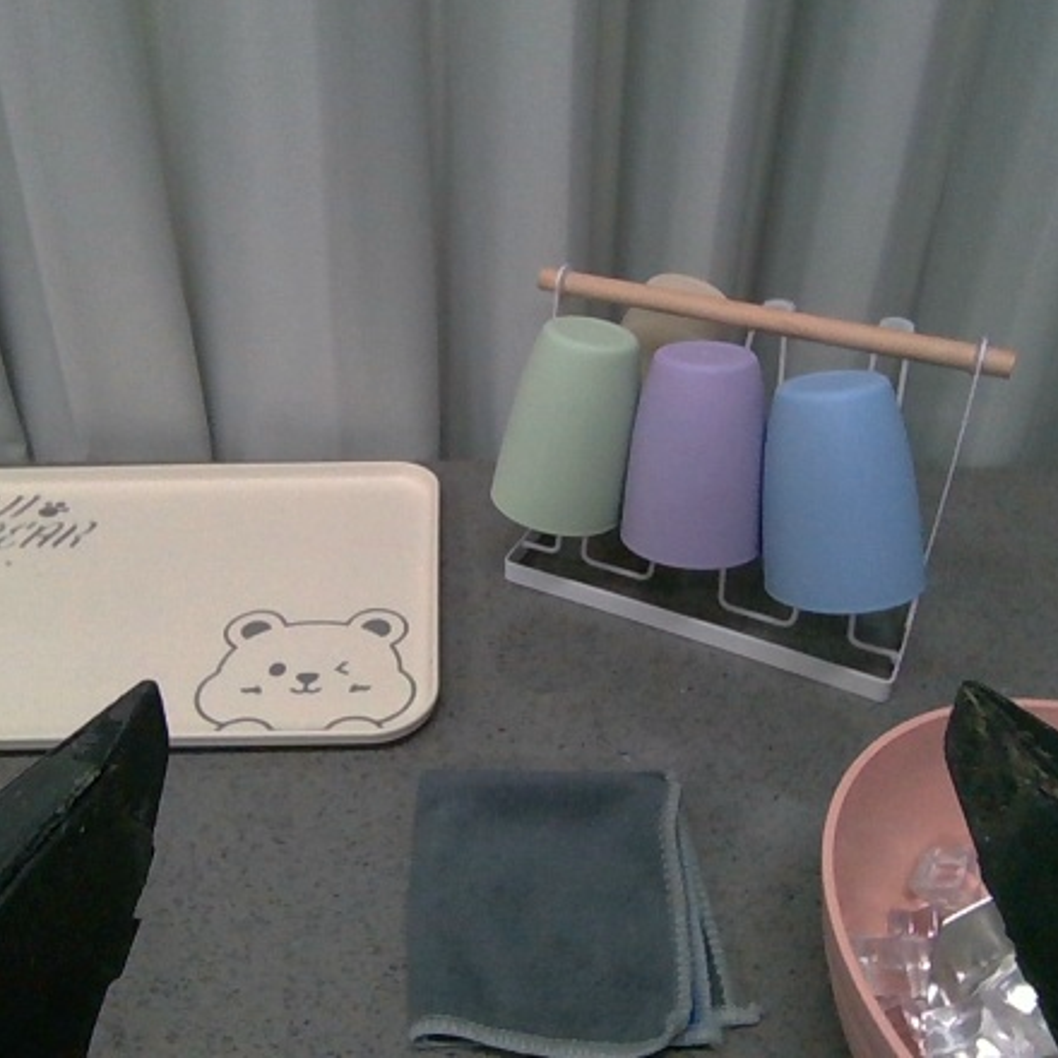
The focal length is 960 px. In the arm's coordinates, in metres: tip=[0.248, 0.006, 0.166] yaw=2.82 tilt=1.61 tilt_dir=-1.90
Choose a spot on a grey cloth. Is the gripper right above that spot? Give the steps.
Grey cloth: pixel (561, 919)
Spot straight below the gripper: below the image
Gap right in the image ≈ 0.026 m
Gap up in the image ≈ 0.181 m
Image right, in the arm's axes = (cos(yaw), sin(yaw)) = (cos(2.82), sin(2.82)) = (-0.949, 0.316)
Image up, in the arm's axes = (-sin(yaw), cos(yaw)) = (-0.316, -0.949)
Move = gap right * image right + gap up * image up = 0.026 * (-0.949, 0.316) + 0.181 * (-0.316, -0.949) = (-0.082, -0.164) m
Target = tip + move = (0.248, 0.006) + (-0.082, -0.164) = (0.166, -0.158) m
Distance to move = sqrt((-0.082)^2 + (-0.164)^2) = 0.183 m
Lined up (within 0.02 m)? 0.183 >= 0.02, so no
